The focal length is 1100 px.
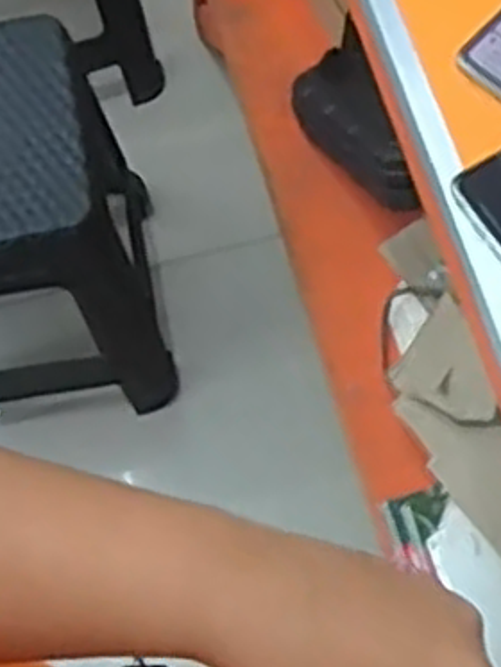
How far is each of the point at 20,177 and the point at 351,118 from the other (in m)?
0.449

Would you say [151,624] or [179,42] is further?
[179,42]

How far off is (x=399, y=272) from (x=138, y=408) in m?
0.422

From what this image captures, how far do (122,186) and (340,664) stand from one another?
1191mm

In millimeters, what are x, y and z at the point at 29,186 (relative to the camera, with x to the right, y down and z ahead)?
(-230, -153, 1128)

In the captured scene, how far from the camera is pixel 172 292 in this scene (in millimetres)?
1627

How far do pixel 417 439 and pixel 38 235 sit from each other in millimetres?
489

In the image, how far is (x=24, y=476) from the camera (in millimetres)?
414

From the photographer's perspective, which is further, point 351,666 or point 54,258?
point 54,258

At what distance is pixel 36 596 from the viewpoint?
0.403 m

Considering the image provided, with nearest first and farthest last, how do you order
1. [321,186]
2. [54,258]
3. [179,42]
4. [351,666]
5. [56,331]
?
[351,666], [54,258], [321,186], [56,331], [179,42]

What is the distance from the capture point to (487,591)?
118.4 centimetres

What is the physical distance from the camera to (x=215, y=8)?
164.4 cm

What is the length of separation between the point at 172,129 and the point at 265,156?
0.391 meters

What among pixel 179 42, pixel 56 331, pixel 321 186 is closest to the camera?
pixel 321 186

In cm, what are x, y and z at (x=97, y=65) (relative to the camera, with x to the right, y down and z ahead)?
(-22.5, -39.5, 160.2)

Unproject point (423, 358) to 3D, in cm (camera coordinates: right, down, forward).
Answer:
(19.2, 2.8, 123.8)

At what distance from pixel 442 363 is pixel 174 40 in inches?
32.21

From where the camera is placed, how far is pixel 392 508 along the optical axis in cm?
123.5

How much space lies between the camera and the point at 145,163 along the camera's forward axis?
1.850 metres

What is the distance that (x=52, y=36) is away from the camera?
119.2 centimetres

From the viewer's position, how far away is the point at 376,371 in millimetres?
1349
